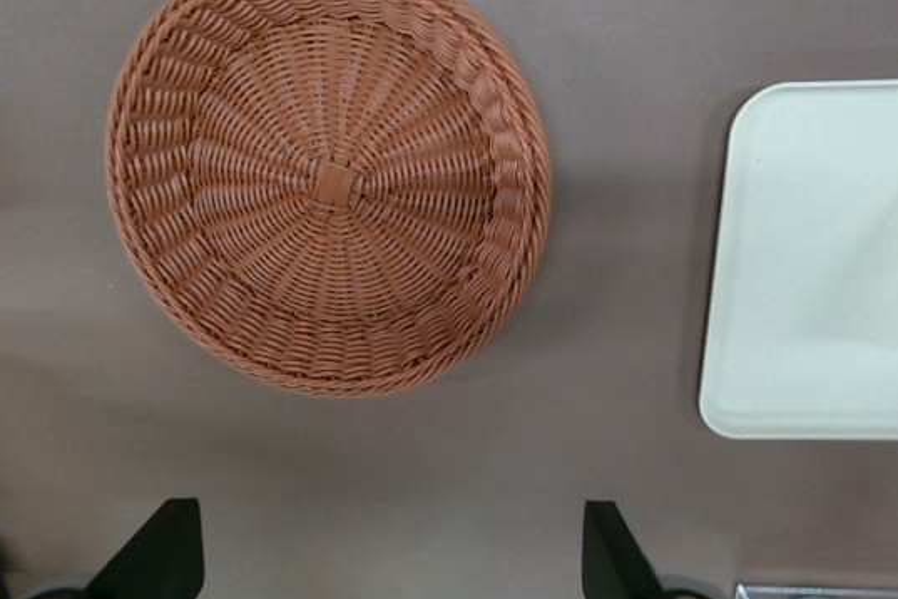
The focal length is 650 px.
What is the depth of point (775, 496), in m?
0.536
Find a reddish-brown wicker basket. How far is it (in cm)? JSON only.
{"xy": [333, 168], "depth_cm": 45.7}
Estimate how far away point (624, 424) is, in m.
0.523
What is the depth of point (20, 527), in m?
0.609
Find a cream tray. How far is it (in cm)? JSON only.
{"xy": [810, 276], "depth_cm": 46.9}
